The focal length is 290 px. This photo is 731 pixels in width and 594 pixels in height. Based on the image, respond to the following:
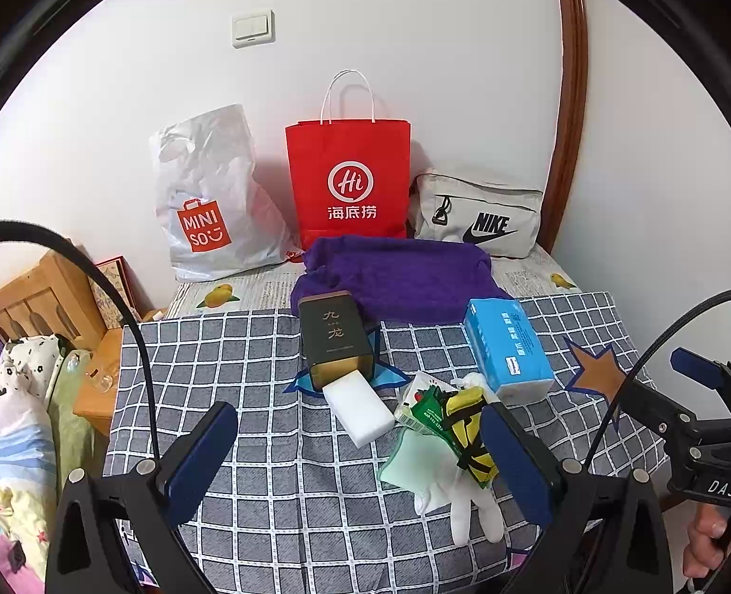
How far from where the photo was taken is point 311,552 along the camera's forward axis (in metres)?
0.199

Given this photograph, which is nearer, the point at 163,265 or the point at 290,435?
the point at 290,435

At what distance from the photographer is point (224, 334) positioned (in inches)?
16.09

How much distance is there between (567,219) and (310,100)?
0.769 m

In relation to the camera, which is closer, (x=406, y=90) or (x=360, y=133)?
(x=360, y=133)

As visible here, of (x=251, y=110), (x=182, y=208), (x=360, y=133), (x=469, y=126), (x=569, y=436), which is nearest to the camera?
(x=569, y=436)

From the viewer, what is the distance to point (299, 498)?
0.784 feet

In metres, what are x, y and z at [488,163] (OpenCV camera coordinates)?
(0.326, -0.360, 0.663)

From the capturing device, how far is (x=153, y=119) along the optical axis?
439 mm

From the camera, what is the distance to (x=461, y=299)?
48.8 centimetres

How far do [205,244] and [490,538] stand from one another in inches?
23.57

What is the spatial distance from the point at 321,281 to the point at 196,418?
28.8 centimetres

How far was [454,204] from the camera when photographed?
1.882 feet

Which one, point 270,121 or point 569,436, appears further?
point 270,121

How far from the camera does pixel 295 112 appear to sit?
526 millimetres

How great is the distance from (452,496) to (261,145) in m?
0.712

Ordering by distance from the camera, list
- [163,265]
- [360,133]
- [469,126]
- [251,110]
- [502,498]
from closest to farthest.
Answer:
1. [502,498]
2. [360,133]
3. [251,110]
4. [469,126]
5. [163,265]

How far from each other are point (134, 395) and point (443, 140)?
2.655 feet

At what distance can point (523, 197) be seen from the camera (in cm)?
58.8

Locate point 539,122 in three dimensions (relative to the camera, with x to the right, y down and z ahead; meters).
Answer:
(0.481, -0.495, 0.589)

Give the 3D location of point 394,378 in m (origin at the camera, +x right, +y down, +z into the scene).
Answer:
(0.038, 0.107, 0.372)

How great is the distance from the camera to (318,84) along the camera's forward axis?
493mm

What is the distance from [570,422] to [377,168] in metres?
0.522
